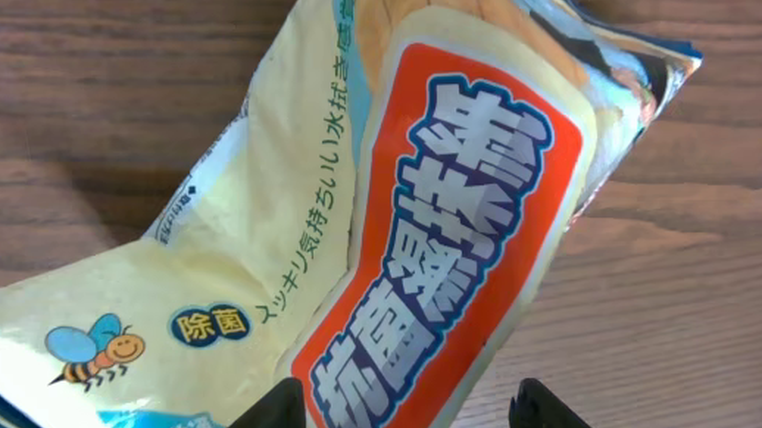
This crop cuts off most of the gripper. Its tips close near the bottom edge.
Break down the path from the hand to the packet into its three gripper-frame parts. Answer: 1.0 centimeters to the right, 5.5 centimeters up, 1.9 centimeters forward
